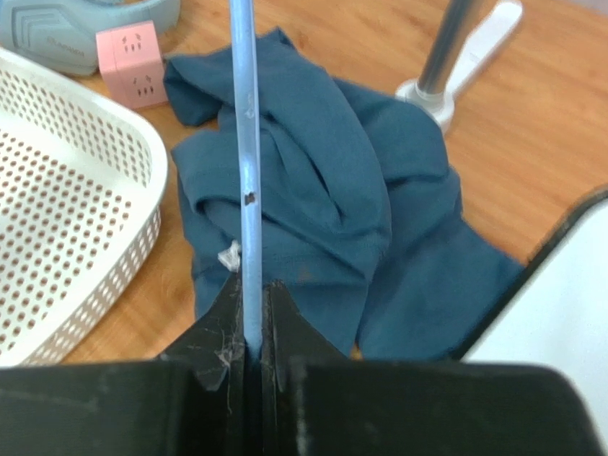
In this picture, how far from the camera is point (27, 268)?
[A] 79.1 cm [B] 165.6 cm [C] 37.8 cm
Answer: C
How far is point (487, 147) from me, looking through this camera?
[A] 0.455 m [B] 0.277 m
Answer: A
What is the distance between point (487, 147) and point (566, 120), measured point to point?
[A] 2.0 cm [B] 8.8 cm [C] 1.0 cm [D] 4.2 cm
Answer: B
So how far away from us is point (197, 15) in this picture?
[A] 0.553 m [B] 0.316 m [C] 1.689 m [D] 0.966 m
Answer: A
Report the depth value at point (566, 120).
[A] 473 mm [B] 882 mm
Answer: A
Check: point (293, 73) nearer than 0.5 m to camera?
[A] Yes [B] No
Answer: A
